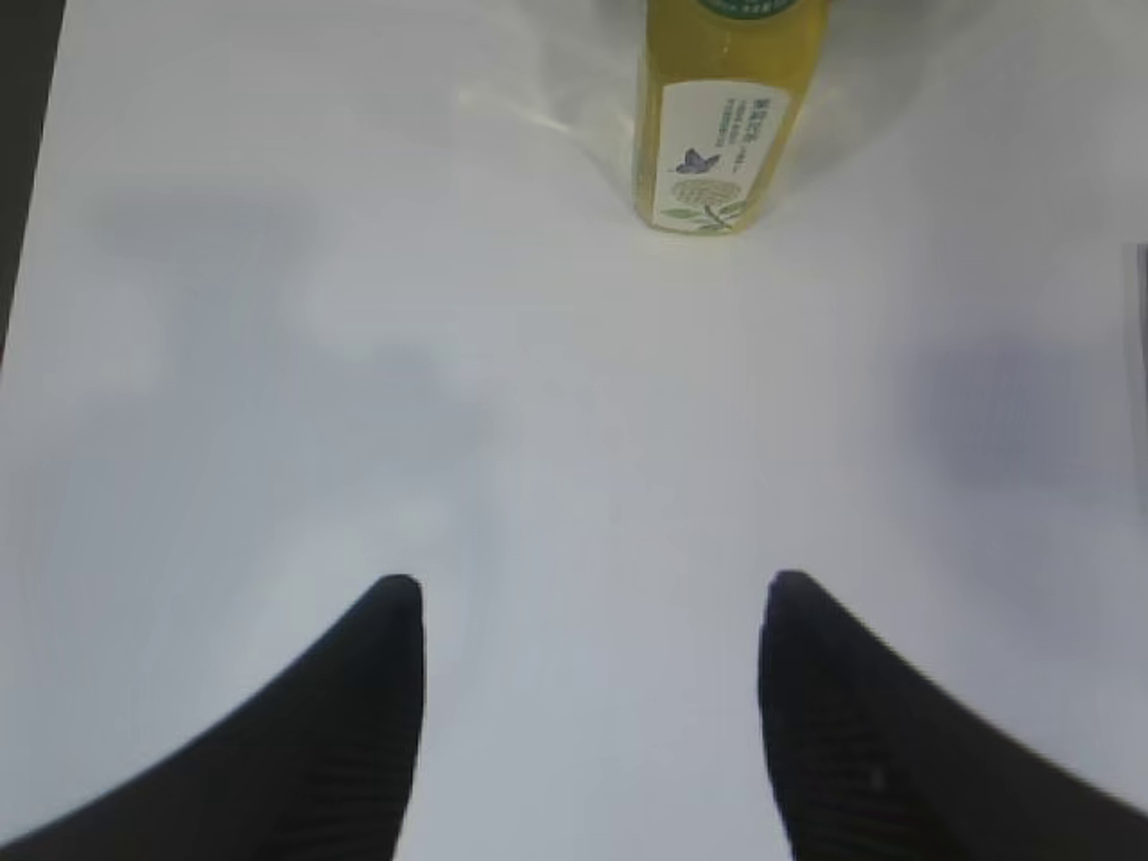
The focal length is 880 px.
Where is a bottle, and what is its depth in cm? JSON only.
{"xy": [727, 63], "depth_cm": 29.1}
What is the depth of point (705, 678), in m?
0.37
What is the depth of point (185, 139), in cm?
43.8
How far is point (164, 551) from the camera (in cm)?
39.4
